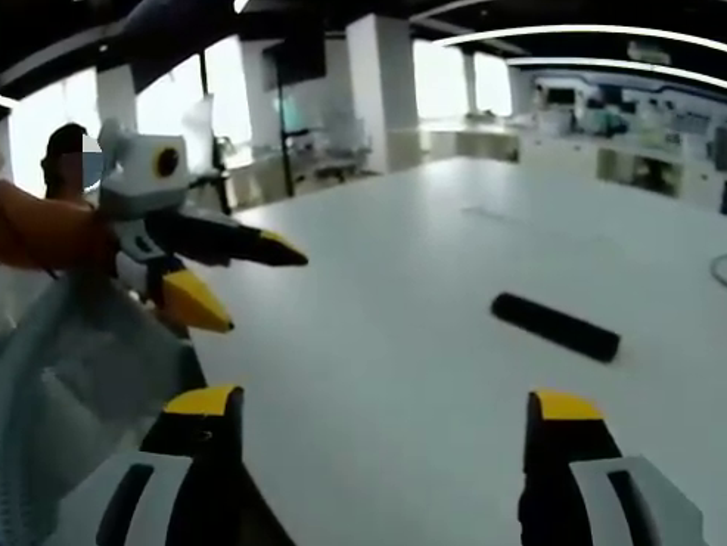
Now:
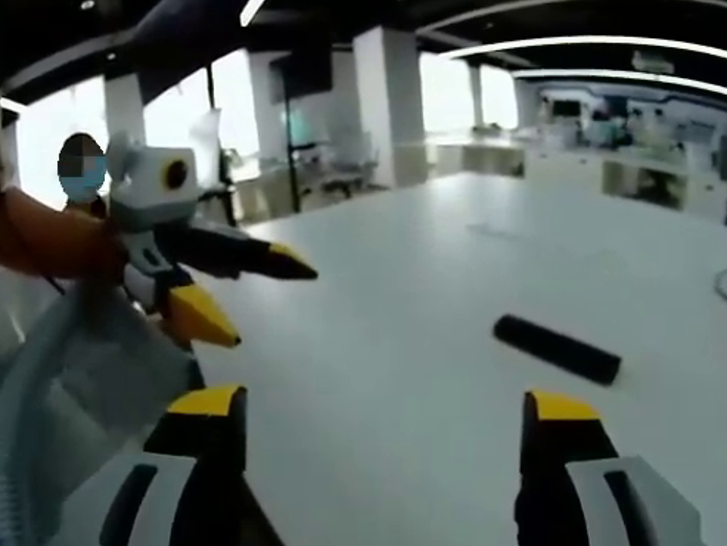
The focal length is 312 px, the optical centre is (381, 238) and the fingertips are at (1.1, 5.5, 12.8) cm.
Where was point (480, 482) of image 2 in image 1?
[481, 465]
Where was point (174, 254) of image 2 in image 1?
[166, 242]
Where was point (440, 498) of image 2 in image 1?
[441, 483]
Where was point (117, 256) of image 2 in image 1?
[108, 244]
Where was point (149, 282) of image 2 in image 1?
[141, 269]
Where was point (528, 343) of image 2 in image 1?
[526, 320]
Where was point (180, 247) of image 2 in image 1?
[171, 235]
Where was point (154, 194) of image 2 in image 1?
[145, 181]
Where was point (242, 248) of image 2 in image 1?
[233, 235]
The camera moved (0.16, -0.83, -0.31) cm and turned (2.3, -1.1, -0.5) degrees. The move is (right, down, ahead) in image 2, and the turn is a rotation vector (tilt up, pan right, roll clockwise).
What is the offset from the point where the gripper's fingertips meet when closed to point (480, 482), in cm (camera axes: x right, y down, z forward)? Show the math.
Match in image 1: (481, 465)
Lens distortion: too large to triangulate
Depth by eye ≈ 16.3 cm
Right of the camera ≈ 7.0 cm
Down from the camera ≈ 17.3 cm
From the fingertips = (right, down, depth) − fingertips = (7.0, 17.3, 16.3) − (1.1, 5.5, 12.8) = (5.9, 11.8, 3.5) cm
Between the fingers? no
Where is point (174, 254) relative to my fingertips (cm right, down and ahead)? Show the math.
Match in image 1: (166, 242)
Lens distortion: too large to triangulate
Depth by eye ≈ 23.2 cm
Right of the camera ≈ -18.2 cm
Down from the camera ≈ 1.4 cm
From the fingertips = (right, down, depth) − fingertips = (-18.2, 1.4, 23.2) − (1.1, 5.5, 12.8) = (-19.3, -4.1, 10.4) cm
Between the fingers? no
